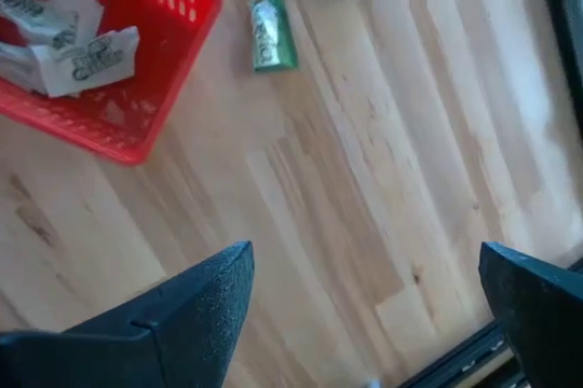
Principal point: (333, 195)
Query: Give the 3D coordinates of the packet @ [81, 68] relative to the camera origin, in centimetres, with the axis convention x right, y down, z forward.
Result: -16.1, -7.9, 21.7
